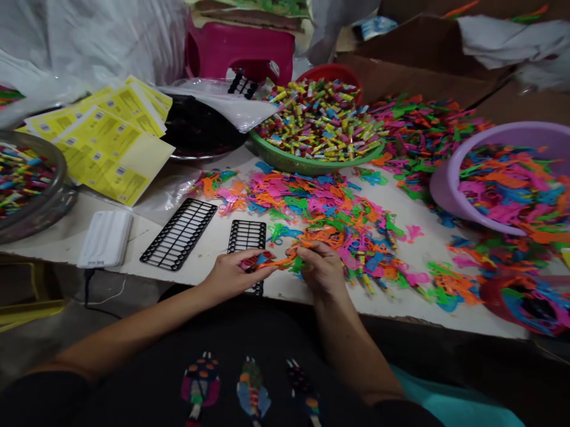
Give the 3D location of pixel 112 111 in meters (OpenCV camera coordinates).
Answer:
(-0.384, -0.304, 0.353)

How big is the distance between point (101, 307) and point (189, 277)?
2.422 ft

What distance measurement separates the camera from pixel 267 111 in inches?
15.37

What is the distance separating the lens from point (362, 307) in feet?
1.46

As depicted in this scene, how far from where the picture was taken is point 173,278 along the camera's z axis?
336 millimetres

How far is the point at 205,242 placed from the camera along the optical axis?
1.276 ft

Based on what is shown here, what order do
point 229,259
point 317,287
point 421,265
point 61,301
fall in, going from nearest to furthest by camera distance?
point 229,259 → point 317,287 → point 421,265 → point 61,301

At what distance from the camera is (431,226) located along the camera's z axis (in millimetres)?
610

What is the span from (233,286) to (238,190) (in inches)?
12.61

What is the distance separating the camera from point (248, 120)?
36.5 centimetres

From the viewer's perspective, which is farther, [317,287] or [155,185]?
[155,185]

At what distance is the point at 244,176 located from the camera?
50.3 cm

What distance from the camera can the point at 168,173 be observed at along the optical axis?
1.503 ft

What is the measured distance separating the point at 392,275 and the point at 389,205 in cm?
26.5

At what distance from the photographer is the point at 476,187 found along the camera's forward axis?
51.0 cm

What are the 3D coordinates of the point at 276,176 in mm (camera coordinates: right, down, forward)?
(-26, -130, 505)

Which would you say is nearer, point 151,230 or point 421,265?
point 151,230

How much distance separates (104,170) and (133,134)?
124mm

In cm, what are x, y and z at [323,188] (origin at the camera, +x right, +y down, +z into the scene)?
(9.4, -8.5, 52.0)

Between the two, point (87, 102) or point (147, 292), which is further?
point (147, 292)

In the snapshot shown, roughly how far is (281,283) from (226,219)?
0.22 meters

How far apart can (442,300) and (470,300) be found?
0.07m

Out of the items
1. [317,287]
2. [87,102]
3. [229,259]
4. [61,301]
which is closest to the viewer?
[229,259]
